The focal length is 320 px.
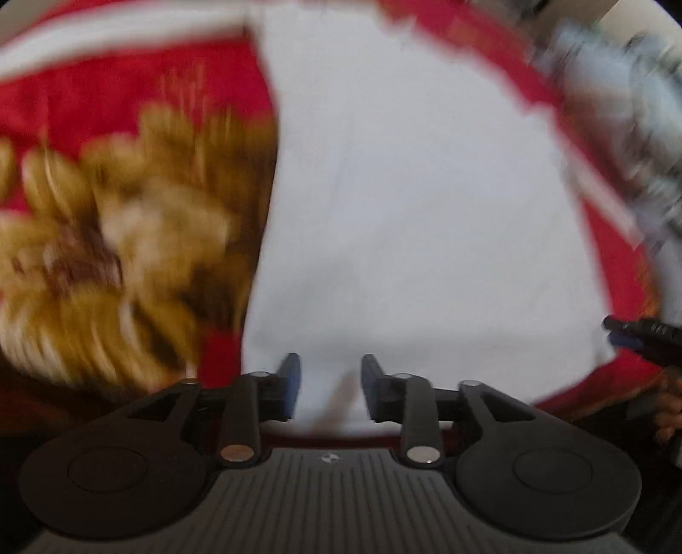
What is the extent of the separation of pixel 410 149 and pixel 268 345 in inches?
8.11

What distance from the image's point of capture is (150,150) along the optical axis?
178 mm

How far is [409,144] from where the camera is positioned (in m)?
0.262

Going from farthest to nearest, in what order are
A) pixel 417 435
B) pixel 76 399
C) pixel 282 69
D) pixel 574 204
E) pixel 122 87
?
pixel 574 204 > pixel 282 69 > pixel 122 87 > pixel 76 399 > pixel 417 435

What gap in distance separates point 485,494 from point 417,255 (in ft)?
0.638

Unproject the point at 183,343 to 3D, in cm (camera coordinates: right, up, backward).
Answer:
(-7.9, -3.1, -15.4)

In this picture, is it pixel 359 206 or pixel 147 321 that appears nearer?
pixel 147 321

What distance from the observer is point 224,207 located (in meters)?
0.187

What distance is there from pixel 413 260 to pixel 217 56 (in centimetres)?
26.2

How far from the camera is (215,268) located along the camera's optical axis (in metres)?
0.173

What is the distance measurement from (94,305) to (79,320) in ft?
0.042

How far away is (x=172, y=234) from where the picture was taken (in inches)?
6.66

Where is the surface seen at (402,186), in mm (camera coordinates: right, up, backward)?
(56, 78, -239)

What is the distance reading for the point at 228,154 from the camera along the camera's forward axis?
19.9cm

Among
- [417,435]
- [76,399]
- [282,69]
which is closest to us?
[417,435]

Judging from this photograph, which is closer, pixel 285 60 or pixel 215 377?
pixel 215 377

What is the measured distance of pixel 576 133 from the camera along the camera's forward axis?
737mm

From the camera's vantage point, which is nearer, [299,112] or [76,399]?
[76,399]

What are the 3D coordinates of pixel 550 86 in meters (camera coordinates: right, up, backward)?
(0.884, 0.803, -0.865)

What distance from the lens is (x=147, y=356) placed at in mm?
144

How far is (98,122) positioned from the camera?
0.166 m

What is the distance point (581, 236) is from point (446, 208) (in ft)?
0.961

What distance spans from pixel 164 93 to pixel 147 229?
0.127m
